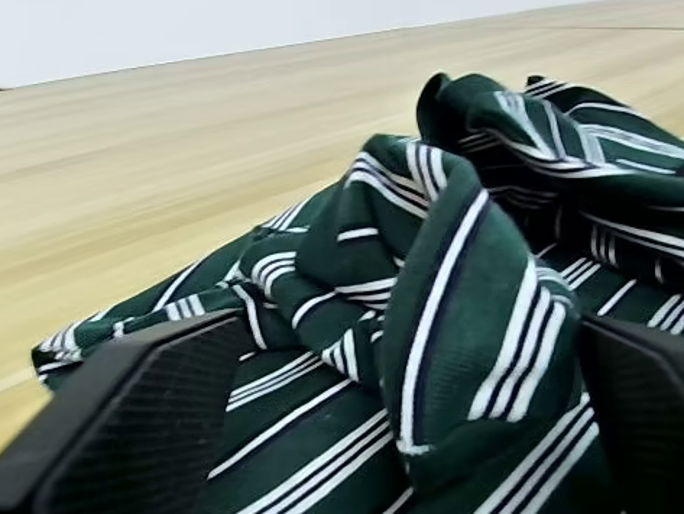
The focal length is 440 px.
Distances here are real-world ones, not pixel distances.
the point at column 57, row 257 to the point at column 324, row 287 dist - 17.1 cm
farther one between the point at column 600, row 267 and the point at column 577, row 436 - The point at column 600, row 267
the point at column 324, row 287 depth value - 15.8 cm
